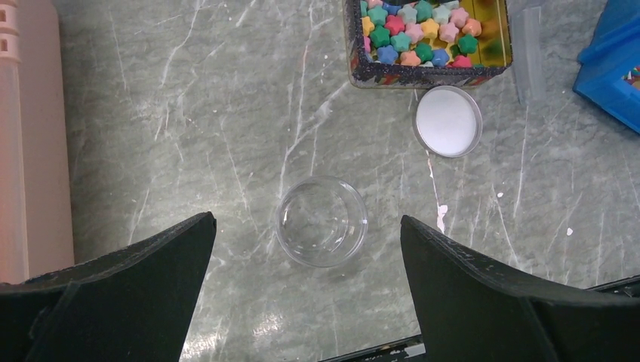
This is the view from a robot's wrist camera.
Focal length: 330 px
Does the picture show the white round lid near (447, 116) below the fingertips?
No
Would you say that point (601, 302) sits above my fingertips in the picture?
No
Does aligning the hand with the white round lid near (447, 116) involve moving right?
Yes
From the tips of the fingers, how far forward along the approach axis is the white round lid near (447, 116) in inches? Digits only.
9
